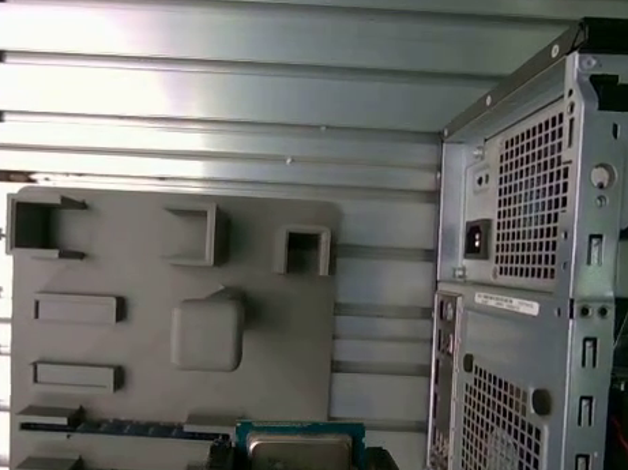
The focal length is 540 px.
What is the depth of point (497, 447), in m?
0.26
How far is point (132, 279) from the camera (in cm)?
36.2
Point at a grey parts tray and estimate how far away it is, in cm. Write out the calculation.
Position in the image: (113, 303)
Opposite edges: (13, 331), (330, 348)
Size in pixels = sqrt((330 - 13)**2 + (348 - 331)**2) = 317 px
Actual size ~ 21.6 cm
Depth = focal length * actual size / size in pixels = 540 * 21.6 / 317 = 36.8 cm
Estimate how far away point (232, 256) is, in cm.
36.2
